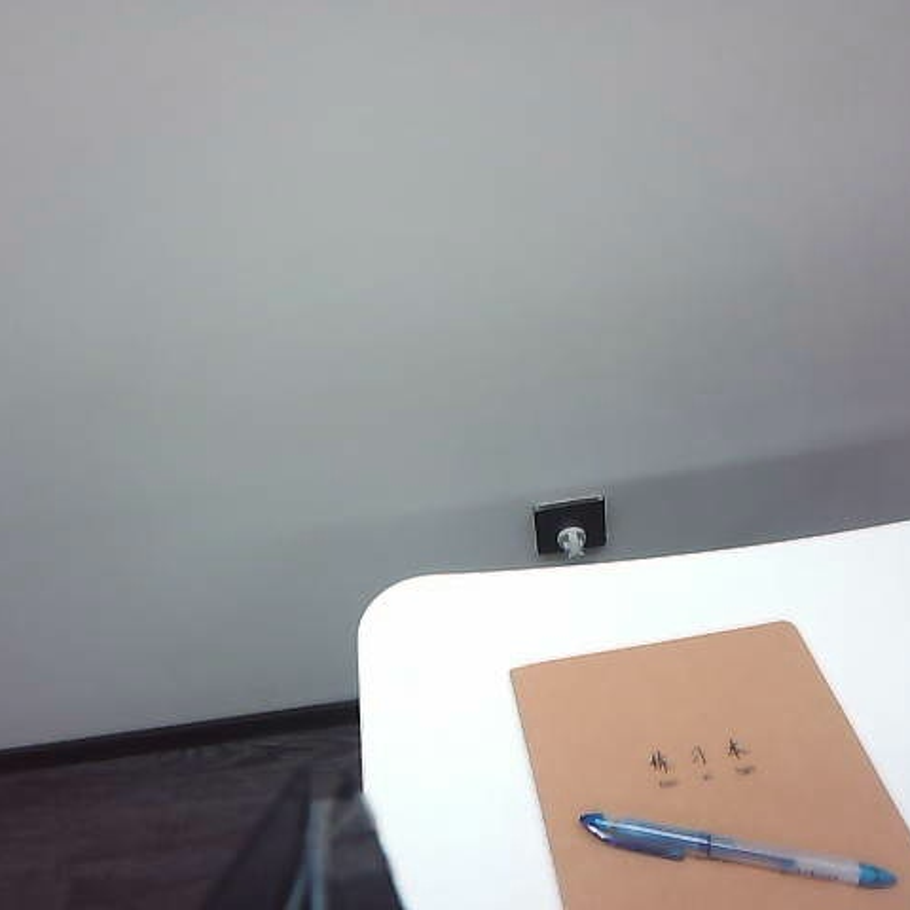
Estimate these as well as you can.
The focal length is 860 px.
side offset from the fingertips to the pen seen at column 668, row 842 (centimetres):
14.4 to the right
forward distance from the gripper tips along the gripper's axis to the pen (centimetres):
23.4
